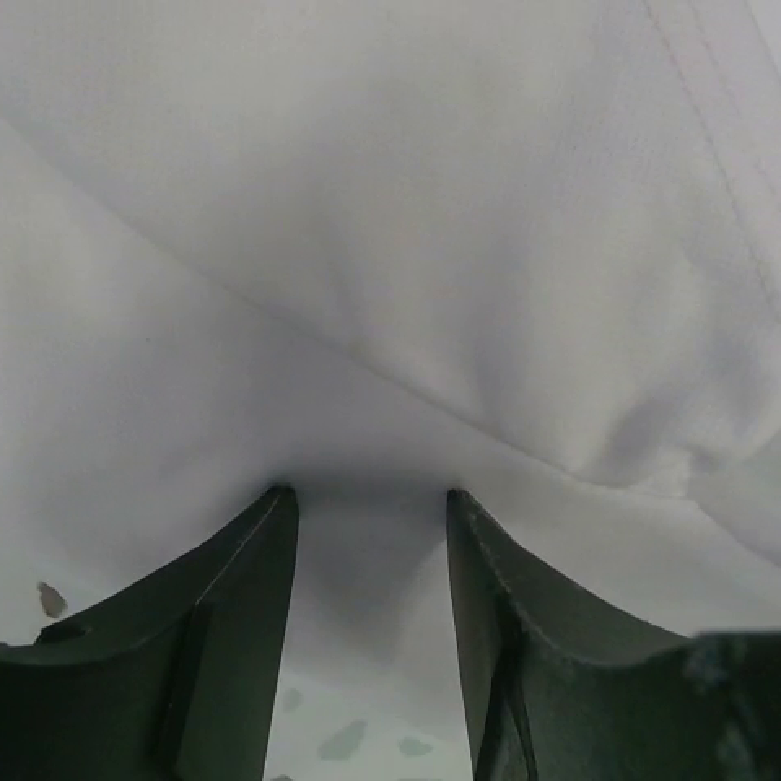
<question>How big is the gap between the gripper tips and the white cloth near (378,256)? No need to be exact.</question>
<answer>6cm</answer>
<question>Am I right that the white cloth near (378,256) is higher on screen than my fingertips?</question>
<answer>yes</answer>
